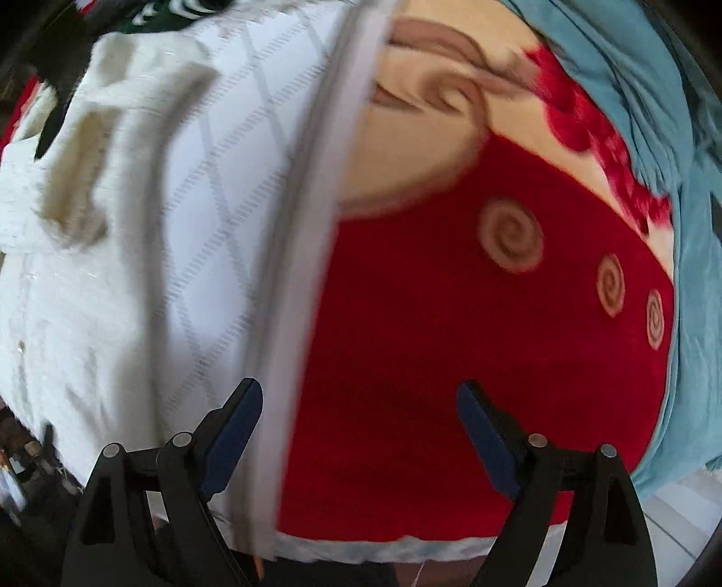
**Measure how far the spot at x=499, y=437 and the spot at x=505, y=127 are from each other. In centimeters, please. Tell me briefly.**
The spot at x=499, y=437 and the spot at x=505, y=127 are 13.3cm apart.

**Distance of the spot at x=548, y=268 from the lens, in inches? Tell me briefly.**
Along the camera's viewing axis, the spot at x=548, y=268 is 4.2in out.

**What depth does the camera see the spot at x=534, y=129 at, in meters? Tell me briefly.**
Measured from the camera, the spot at x=534, y=129 is 0.100m away.

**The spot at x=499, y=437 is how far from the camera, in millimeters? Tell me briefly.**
Looking through the camera, the spot at x=499, y=437 is about 71mm away.

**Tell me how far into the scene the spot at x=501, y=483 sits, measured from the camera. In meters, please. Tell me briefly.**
From where the picture was taken, the spot at x=501, y=483 is about 0.064m away.

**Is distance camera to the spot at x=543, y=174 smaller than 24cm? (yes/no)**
yes

